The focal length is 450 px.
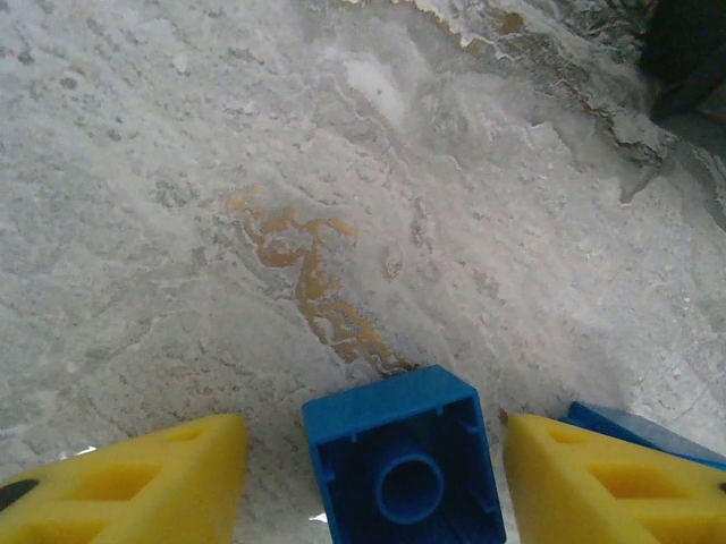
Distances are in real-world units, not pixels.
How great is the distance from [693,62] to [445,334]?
8.4 centimetres

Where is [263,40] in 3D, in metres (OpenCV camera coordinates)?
(-0.022, -0.048, 0.091)

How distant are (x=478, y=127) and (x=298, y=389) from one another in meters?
0.072

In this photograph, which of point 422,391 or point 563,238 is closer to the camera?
point 422,391

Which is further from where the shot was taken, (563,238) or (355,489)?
(563,238)

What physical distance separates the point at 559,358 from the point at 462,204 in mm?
46

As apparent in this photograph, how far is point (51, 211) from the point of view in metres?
0.085

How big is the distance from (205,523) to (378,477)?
0.098 ft

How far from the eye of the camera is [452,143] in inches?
3.98

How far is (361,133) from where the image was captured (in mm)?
97

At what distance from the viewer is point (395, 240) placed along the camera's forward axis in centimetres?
10.0

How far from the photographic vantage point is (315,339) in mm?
97

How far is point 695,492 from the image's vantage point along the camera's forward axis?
0.060m

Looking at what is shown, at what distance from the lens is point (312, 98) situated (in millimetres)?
94

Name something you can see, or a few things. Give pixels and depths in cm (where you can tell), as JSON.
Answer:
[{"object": "upturned blue brick", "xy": [403, 472]}, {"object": "marbled table", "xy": [340, 170], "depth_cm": 9.6}]

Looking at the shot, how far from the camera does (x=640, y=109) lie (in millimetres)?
111

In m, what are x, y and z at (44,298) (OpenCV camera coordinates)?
(-0.063, 0.005, 0.085)
